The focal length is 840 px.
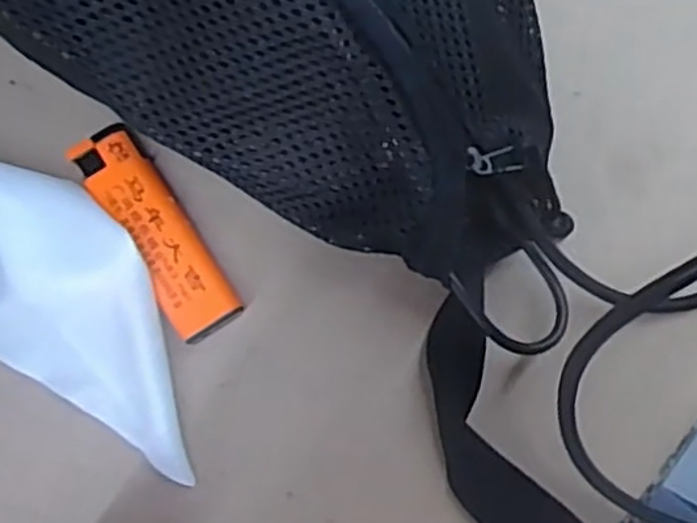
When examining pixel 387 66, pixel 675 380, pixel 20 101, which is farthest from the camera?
pixel 20 101

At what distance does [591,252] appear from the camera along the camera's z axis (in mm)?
294

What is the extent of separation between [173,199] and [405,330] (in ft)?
0.32

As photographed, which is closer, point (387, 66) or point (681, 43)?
point (387, 66)

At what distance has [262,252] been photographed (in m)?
0.30

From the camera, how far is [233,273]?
1.003ft

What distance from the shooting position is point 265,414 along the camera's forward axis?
301 millimetres

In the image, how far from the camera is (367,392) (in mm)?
298

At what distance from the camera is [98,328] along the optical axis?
29.5cm

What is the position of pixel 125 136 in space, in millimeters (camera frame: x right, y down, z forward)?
(-80, -45, 305)

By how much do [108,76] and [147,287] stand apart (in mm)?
79

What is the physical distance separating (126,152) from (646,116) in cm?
18.8

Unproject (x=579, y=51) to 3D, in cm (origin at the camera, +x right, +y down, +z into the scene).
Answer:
(8.3, -7.6, 29.6)

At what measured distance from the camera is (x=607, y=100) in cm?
29.7

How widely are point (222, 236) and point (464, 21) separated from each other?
0.12 metres

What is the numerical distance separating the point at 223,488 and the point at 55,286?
9.1 centimetres

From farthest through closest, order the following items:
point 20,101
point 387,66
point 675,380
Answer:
point 20,101 → point 675,380 → point 387,66

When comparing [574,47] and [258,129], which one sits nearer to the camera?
[258,129]

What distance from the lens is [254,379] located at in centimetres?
30.2

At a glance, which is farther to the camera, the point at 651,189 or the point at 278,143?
the point at 651,189

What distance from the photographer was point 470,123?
0.800ft

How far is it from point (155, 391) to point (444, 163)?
0.435 feet

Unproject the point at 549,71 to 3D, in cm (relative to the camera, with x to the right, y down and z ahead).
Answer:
(7.1, -6.7, 29.2)
